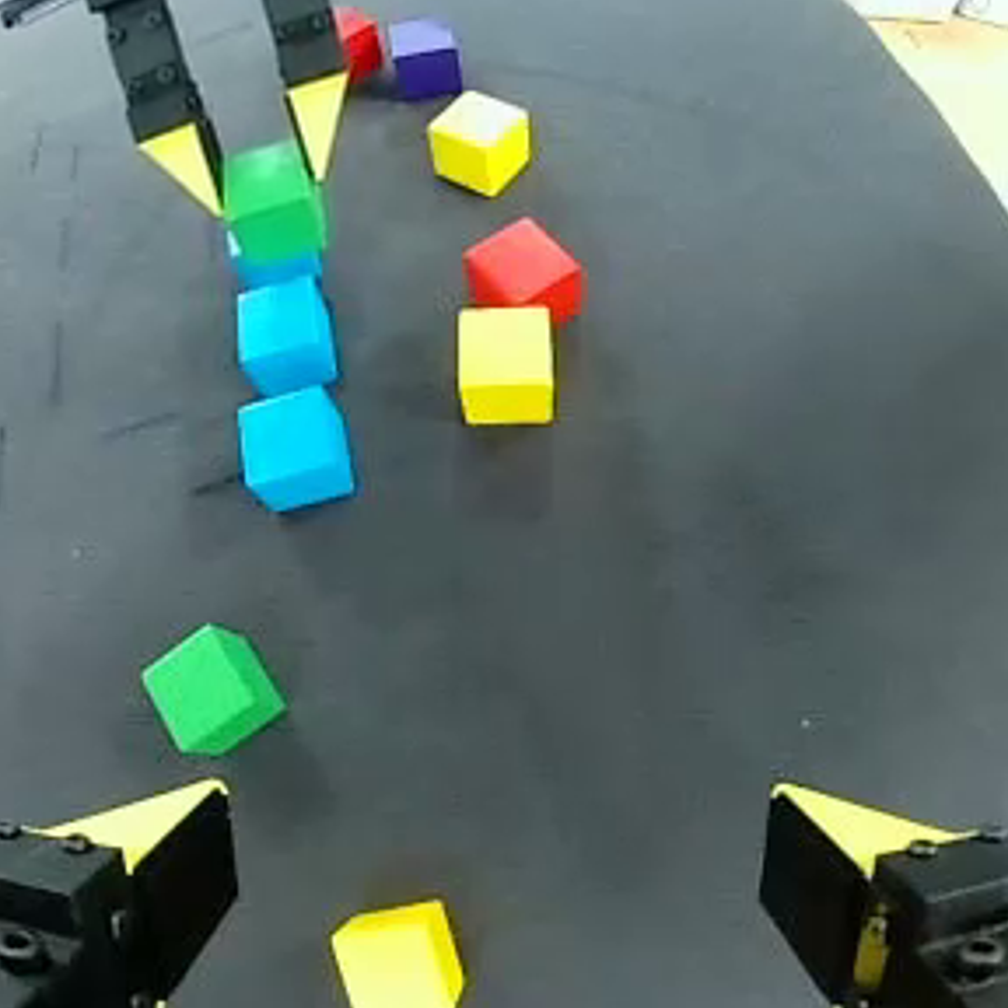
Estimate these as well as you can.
Q: Estimate depth: the yellow cube at x=397, y=957. (in millimetres) Roughly is fine. Write numbers in words.
A: One hundred eighty-four millimetres.
Q: Depth of the red cube at x=519, y=267 from the viewer in millimetres? Roughly is fine. Write numbers in words.
A: Two hundred forty-seven millimetres.
Q: What's the straight distance from the red cube at x=519, y=267 over to the yellow cube at x=397, y=957 in millimetres? Roughly is fine. Write numbers in words.
A: Two hundred twenty-six millimetres.
Q: How wide is the red cube at x=519, y=267, so I know how far to open the claw in millimetres? Roughly is fine. Write numbers in words.
A: Forty-two millimetres.
Q: How far is the green cube at x=271, y=197 from where the picture was taken in millimetres? Roughly is fine. Write numbers in words.
A: Two hundred seventeen millimetres.
Q: please estimate depth for the blue cube at x=295, y=432
(in millimetres) Roughly is fine. Write numbers in words.
A: Two hundred thirty-five millimetres.
